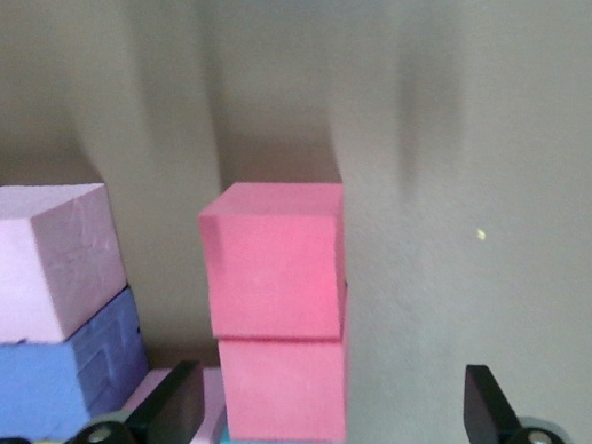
Given a maximum jaw aperture of 100mm, is the pink cube at (284, 386) narrow enough to be grasped between the jaws? Write 1 for yes and 0 for no.
1
Horizontally in the image, is the pink block at (57, 266) on the left or the right of the pink cube at (284, 386)?
left
Assuming the pink block at (57, 266) stays put, should the pink cube at (284, 386) be carried down or up in the picture to reach it?
up
